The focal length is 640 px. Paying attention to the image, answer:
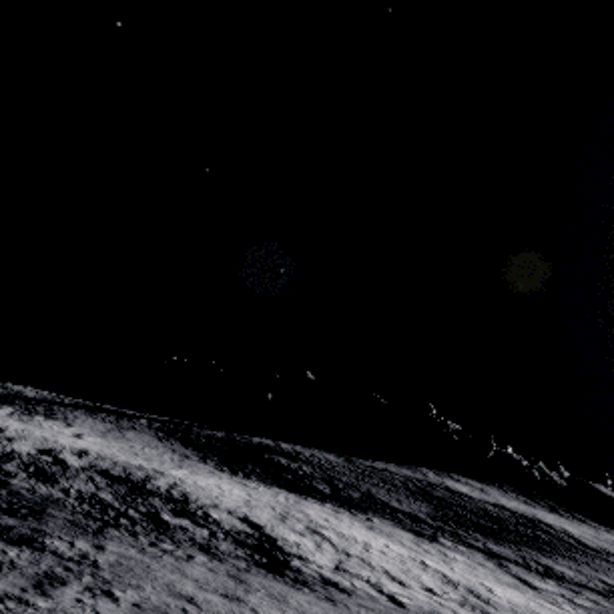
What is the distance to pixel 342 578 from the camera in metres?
17.2

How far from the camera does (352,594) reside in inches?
604

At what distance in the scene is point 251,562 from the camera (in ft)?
53.5

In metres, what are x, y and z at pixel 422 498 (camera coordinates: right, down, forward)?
(8.12, 13.07, 43.17)

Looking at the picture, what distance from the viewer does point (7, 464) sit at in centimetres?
2198

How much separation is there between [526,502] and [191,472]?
38.2m

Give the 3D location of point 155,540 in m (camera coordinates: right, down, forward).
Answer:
(-3.30, 5.47, 16.08)

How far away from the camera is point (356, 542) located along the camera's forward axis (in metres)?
23.5

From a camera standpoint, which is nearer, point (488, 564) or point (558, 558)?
point (488, 564)

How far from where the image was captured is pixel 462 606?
58.4ft

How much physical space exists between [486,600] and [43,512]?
42.3 feet

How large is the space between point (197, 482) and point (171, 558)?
13.1 m

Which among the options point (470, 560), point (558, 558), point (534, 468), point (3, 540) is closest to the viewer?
point (3, 540)

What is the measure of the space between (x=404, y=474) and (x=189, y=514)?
110 feet

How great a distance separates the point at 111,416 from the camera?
45.5 meters

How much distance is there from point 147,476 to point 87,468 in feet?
7.33

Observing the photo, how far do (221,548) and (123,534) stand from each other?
8.49 ft

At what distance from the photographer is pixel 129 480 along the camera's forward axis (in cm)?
2406

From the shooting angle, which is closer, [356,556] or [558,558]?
[356,556]

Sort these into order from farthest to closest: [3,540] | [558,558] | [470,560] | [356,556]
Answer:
[558,558], [470,560], [356,556], [3,540]

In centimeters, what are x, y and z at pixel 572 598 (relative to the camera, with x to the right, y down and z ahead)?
(1092, 1198, 2517)

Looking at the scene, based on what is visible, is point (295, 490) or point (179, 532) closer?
point (179, 532)

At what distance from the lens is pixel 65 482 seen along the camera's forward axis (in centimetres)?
2142
